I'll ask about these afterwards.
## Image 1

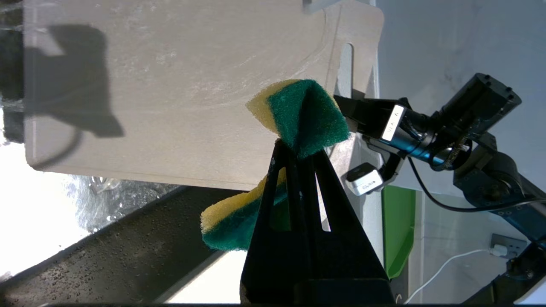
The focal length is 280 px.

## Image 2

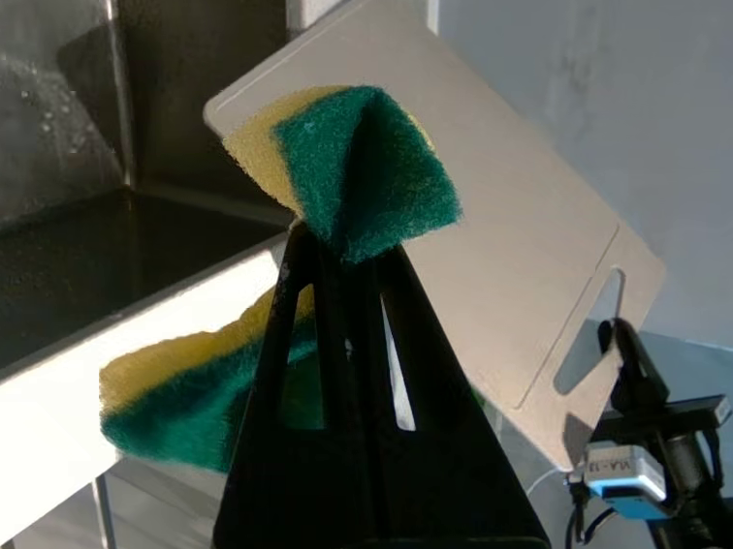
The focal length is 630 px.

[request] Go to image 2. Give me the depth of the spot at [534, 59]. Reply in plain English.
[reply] I'd estimate 62.4 cm.
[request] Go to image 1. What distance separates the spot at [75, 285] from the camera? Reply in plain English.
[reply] I'd estimate 35.6 cm.
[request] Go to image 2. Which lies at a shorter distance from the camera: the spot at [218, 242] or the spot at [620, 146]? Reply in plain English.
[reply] That's the spot at [218, 242].
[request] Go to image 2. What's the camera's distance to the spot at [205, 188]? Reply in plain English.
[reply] I'd estimate 60.4 cm.
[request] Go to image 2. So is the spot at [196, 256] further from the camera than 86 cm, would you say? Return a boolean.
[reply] False
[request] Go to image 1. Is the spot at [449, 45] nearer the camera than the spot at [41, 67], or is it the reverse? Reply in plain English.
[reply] The spot at [41, 67] is closest.
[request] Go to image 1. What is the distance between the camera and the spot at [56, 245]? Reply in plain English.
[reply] 39.9 cm from the camera.
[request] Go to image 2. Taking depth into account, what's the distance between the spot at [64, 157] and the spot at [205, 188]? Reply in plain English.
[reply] Straight line: 13.4 cm.
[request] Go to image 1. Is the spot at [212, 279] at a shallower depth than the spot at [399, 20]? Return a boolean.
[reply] True
